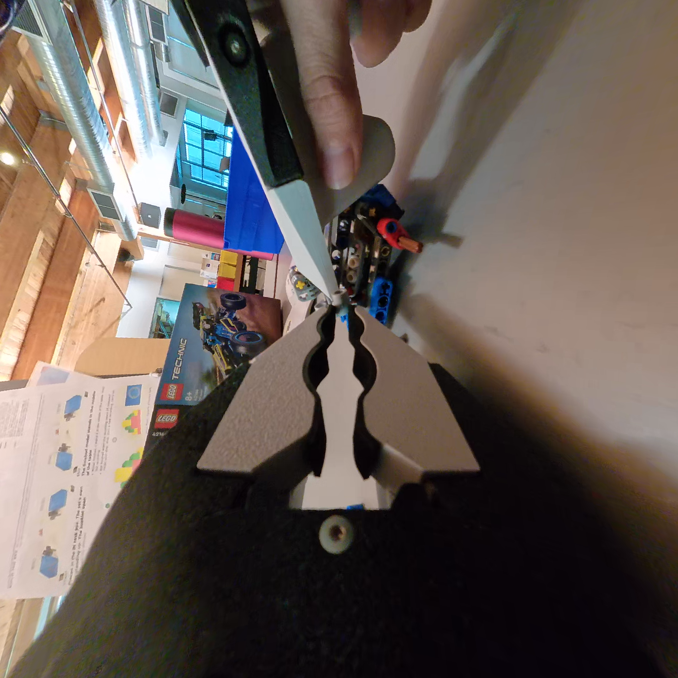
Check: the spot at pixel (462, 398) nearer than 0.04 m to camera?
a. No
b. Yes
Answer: a
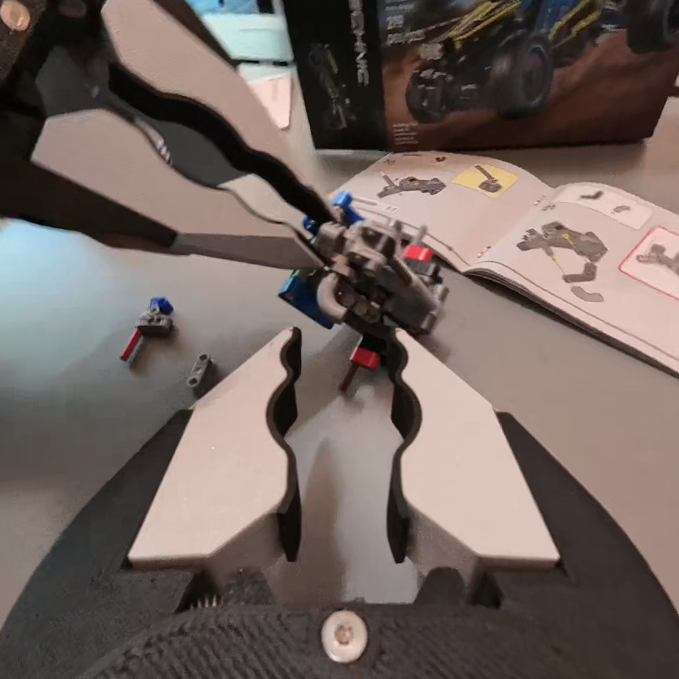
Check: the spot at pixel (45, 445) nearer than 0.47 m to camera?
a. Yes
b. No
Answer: a
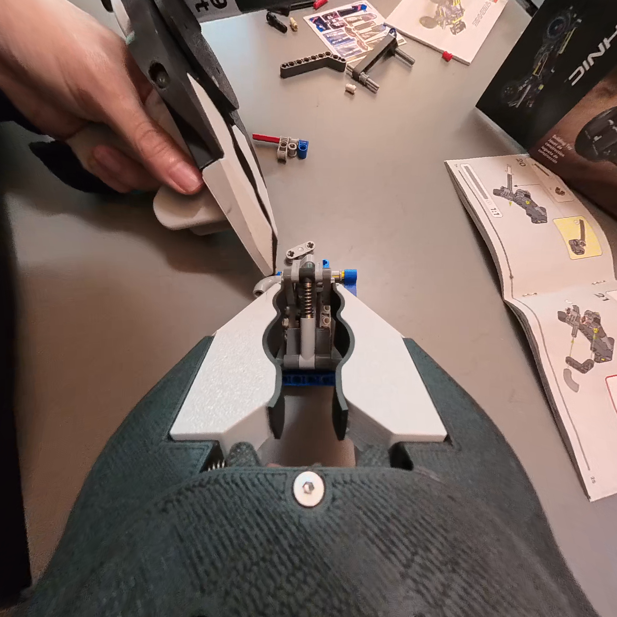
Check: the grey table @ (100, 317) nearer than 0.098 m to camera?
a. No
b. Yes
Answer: a
